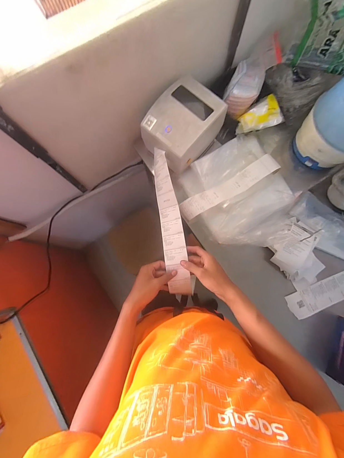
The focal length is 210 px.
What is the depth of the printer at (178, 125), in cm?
66.2
